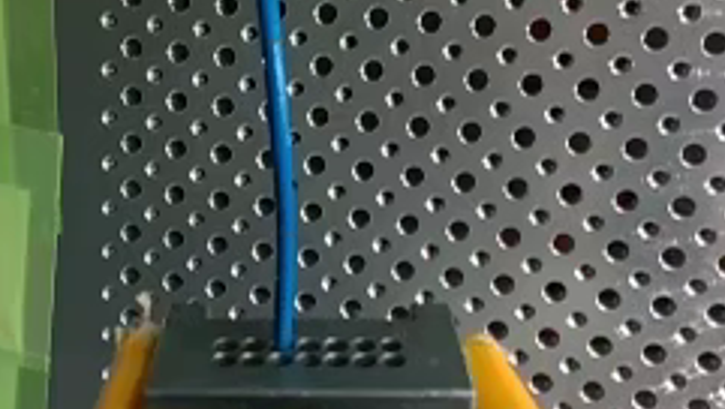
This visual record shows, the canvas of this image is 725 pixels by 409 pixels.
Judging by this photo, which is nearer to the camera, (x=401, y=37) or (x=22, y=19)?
(x=401, y=37)

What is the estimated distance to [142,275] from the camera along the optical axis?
39.4cm

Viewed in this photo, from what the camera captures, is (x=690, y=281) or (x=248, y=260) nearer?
(x=690, y=281)

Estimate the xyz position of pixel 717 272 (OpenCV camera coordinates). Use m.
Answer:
(0.134, 0.026, 0.354)

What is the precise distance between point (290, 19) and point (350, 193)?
2.88 inches

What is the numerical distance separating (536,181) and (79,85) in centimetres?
19.2

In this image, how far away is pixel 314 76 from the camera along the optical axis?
35.9cm

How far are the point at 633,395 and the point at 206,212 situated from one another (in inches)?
7.48

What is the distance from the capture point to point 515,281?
0.367m

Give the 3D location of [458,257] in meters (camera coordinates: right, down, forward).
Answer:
(0.039, 0.021, 0.368)

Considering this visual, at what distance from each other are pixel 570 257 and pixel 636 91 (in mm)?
67

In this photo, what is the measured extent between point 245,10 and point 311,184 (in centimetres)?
7.4

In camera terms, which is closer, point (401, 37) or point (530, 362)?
point (401, 37)

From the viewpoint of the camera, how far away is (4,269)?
0.404 metres

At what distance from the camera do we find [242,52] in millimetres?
360

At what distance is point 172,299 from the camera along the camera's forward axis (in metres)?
0.395

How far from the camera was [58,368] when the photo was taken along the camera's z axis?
1.355ft

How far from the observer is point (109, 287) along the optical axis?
39.8 cm

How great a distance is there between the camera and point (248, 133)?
372 millimetres

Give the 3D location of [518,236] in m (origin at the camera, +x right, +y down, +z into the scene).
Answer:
(0.062, 0.013, 0.366)

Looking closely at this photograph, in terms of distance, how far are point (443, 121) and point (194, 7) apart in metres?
0.109
